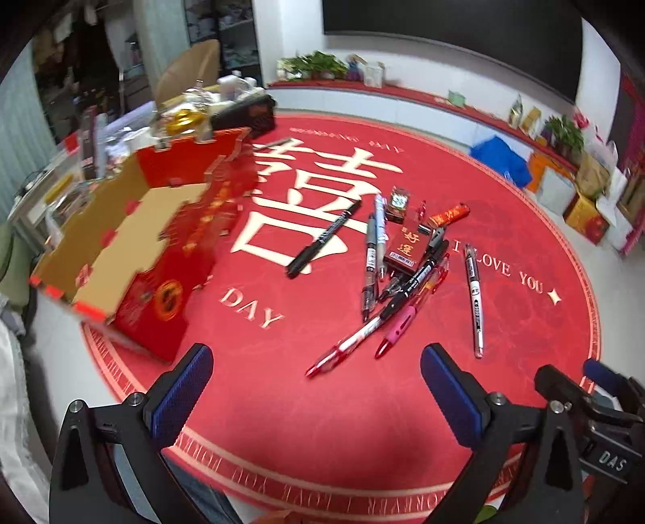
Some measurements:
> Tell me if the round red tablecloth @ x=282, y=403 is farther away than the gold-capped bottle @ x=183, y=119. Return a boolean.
false
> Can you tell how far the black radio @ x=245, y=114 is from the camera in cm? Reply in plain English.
About 40.7 cm.
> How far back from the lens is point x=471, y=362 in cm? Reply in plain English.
The depth is 18.1 cm.
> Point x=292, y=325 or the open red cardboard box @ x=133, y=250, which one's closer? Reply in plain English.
Pretty sure it's point x=292, y=325.
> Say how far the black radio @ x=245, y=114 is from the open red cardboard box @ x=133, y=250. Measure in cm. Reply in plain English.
I'd say 33.5 cm.
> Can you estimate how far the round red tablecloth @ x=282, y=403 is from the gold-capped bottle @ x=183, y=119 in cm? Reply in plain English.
It's about 50.8 cm.
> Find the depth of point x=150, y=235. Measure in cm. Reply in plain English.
It's about 29.9 cm away.
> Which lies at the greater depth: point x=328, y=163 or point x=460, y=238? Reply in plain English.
Point x=328, y=163.
